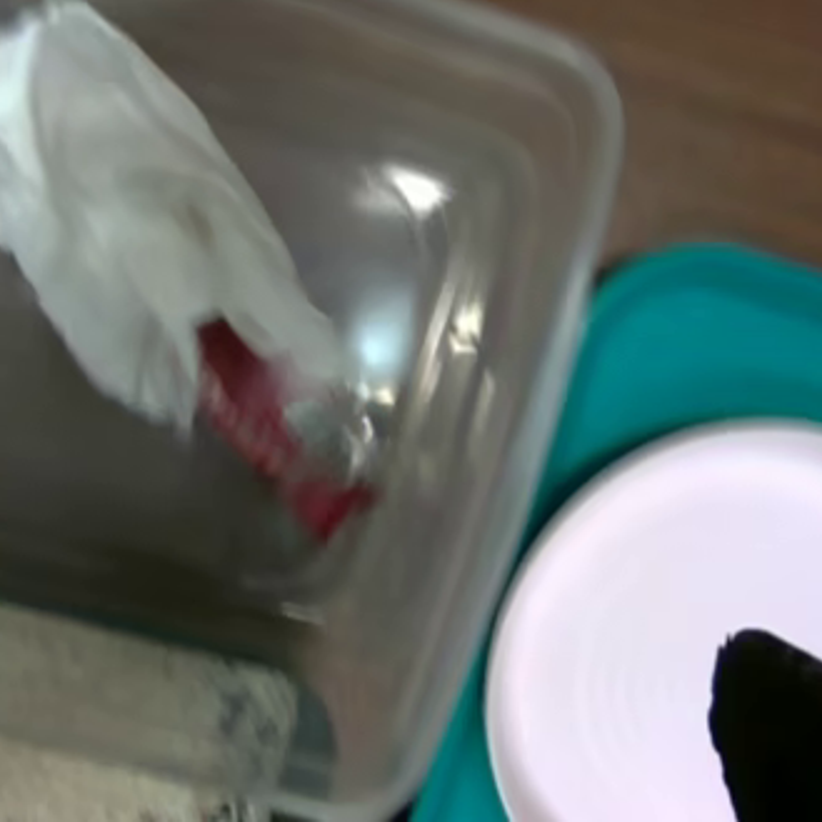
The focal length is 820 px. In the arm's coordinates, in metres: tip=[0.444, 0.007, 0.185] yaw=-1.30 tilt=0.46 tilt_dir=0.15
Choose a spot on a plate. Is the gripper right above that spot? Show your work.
Plate: at (763, 525)
Going straight down, the gripper lands at: (294, 478)
Error right in the image ≈ 0.166 m
Error up in the image ≈ -0.017 m
Image right, in the arm's axes = (cos(yaw), sin(yaw)) = (cos(-1.30), sin(-1.30)) = (0.267, -0.964)
Image up, in the arm's axes = (-sin(yaw), cos(yaw)) = (0.964, 0.267)
Move = error right × image right + error up × image up = 0.166 × (0.267, -0.964) + (-0.017) × (0.964, 0.267) = (0.028, -0.165) m
Target = tip + move = (0.444, 0.007) + (0.028, -0.165) = (0.472, -0.158) m
Distance to move = √(0.028² + (-0.165)²) = 0.167 m
Lined up (within 0.02 m)? 0.167 ≥ 0.02, so no
